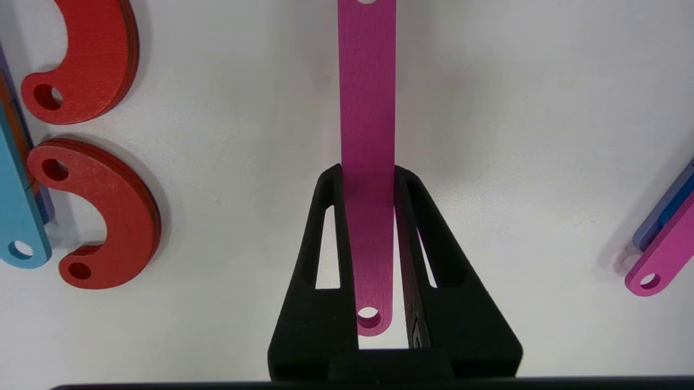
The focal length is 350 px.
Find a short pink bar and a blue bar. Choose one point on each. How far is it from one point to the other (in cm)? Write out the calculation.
Short pink bar: pixel (367, 162), depth ≈ 11.5 cm
Blue bar: pixel (19, 216), depth ≈ 14.4 cm
Offset in the image plane ≈ 14.4 cm
Depth offset = 14.4 − 11.5 = 2.9 cm
Straight-line distance = √(offset in the image plane² + depth offset²) = √(14.4² + 2.9²) = 14.7 cm
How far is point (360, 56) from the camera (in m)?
0.10
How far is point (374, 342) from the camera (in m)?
0.19
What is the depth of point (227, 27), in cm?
12.8
